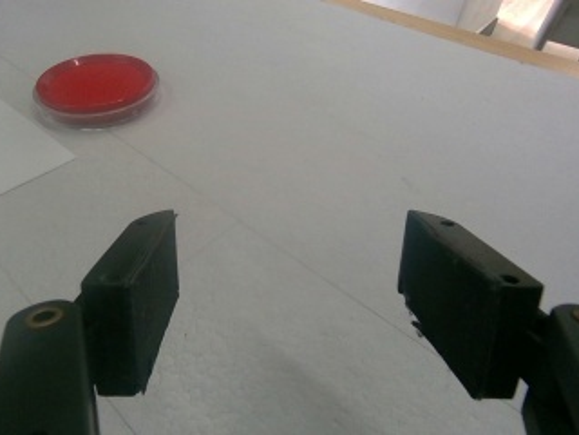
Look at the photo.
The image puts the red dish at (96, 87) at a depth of 0.24 metres.
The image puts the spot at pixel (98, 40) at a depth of 0.32 metres.
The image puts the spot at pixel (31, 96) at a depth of 0.25 metres.
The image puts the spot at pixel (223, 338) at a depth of 0.15 metres.
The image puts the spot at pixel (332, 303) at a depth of 0.17 metres.
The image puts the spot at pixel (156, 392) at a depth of 0.13 metres.
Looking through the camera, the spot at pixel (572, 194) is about 0.23 metres away.
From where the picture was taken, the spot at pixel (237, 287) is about 0.17 metres away.
